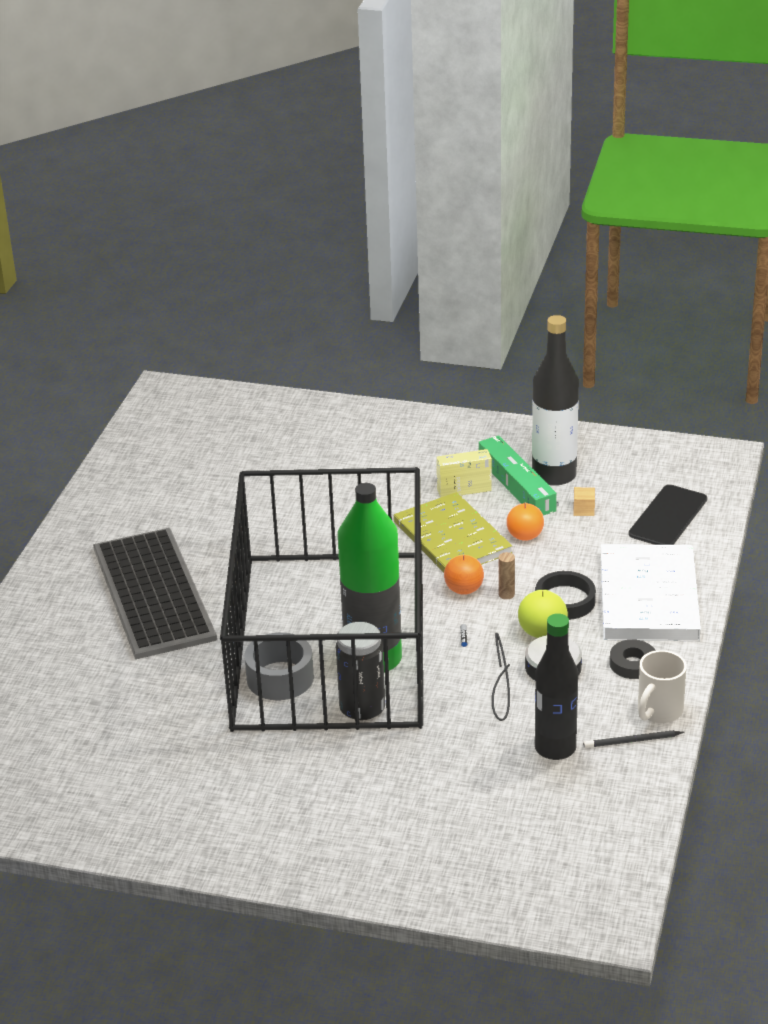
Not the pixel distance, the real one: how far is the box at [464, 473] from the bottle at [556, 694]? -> 0.67 meters.
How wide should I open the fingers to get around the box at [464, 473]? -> 0.09 meters.
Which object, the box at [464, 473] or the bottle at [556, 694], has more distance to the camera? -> The box.
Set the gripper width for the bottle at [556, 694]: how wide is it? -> 0.06 meters.
